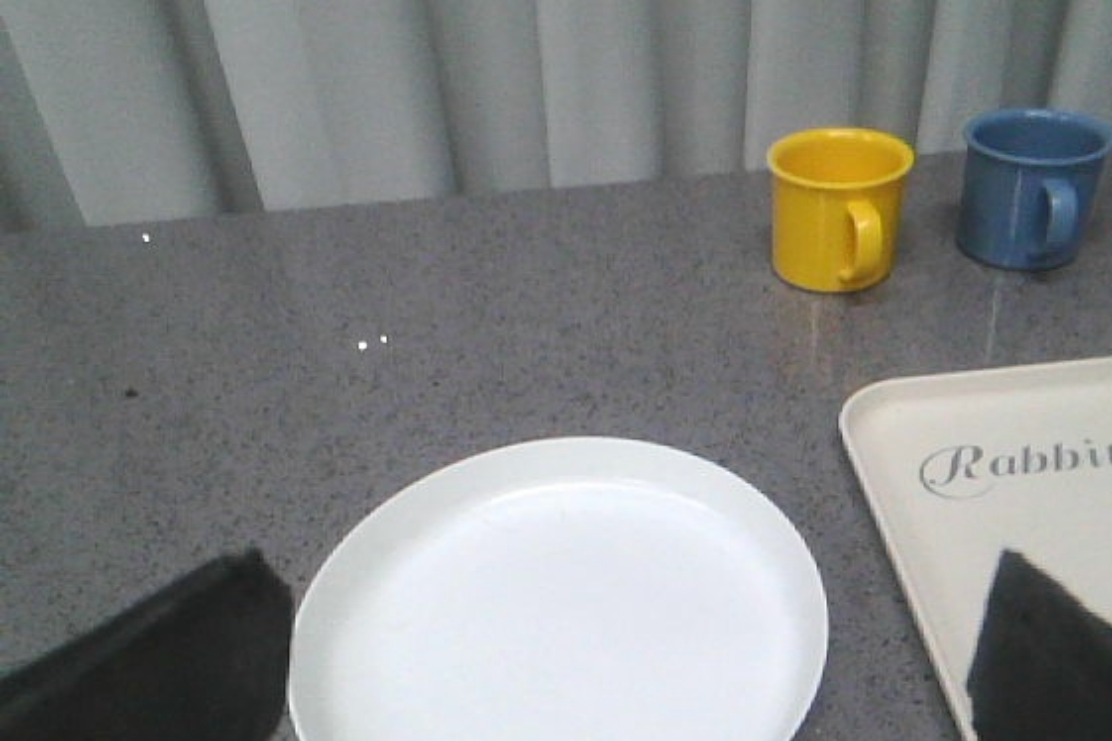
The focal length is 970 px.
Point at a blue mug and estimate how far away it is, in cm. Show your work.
Pixel: (1037, 216)
Opposite edges: (1030, 268), (1043, 110)
Apparent size = √((1043 - 1030)² + (268 - 110)²) = 159 px
Actual size ≈ 9.2 cm
Depth = focal length × actual size / apparent size = 970 × 9.2 / 159 = 56.1 cm
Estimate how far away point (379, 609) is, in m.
0.367
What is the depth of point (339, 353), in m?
0.512
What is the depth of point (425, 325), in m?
0.529
